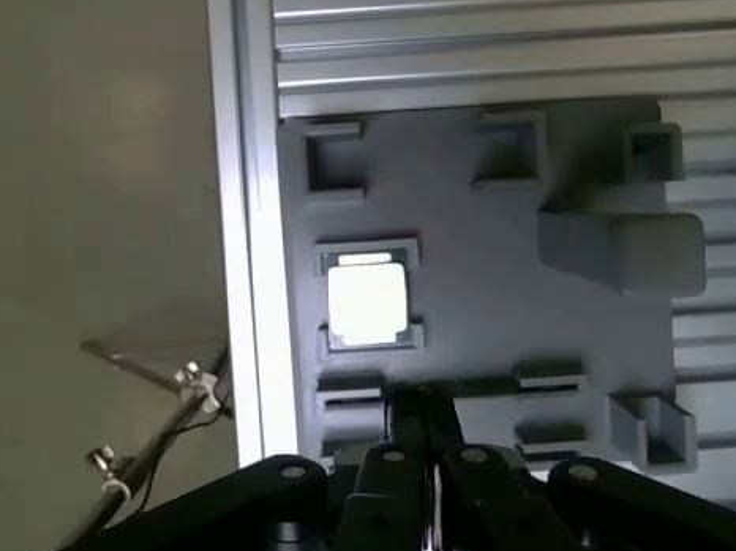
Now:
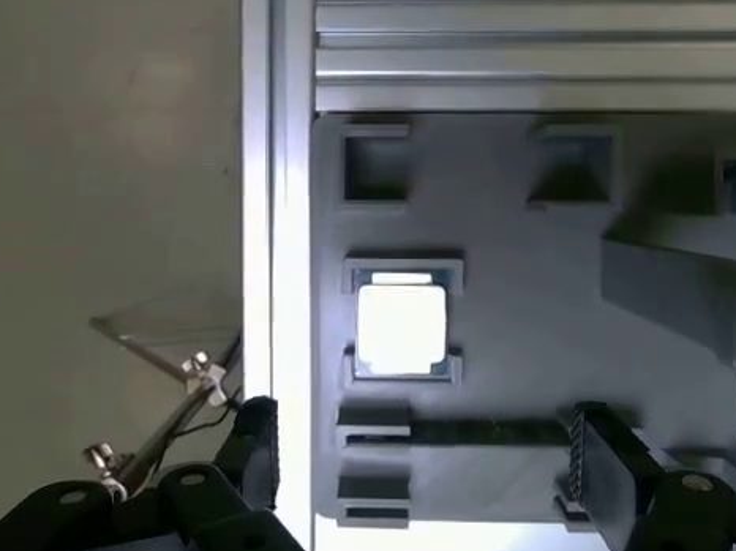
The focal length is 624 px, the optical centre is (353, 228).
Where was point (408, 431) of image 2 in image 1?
[378, 392]
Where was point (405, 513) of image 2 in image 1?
hidden
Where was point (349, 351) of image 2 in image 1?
[323, 327]
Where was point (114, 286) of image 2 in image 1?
[102, 308]
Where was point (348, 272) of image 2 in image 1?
[317, 257]
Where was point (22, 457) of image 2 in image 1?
[20, 484]
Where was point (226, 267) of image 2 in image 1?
[210, 282]
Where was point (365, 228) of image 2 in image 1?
[331, 217]
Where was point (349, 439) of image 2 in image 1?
[328, 404]
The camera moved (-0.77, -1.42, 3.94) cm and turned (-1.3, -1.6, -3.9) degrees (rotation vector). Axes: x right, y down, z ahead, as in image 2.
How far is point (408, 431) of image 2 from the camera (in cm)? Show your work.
Match in image 1: (378, 392)
Lens distortion: small
Corrected for the turn = (378, 392) rotated by (1.3, 1.6, 3.9) degrees = (385, 379)
Parallax in y = 379 − 431 = -52 px
Pixels from centre = 379 − 228 = 151 px
Depth = (focal length × move down − pixels from centre × move ahead) ÷ parallax = (624 × (-1.42) − 151 × 3.94) ÷ (-52) = (-886.08 − 594.94) ÷ (-52) = -1481.02 ÷ (-52) = 28.5 cm
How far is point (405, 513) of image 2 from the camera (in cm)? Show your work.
Match in image 1: hidden, so can't triangulate
Depth by eye ≈ 28.6 cm
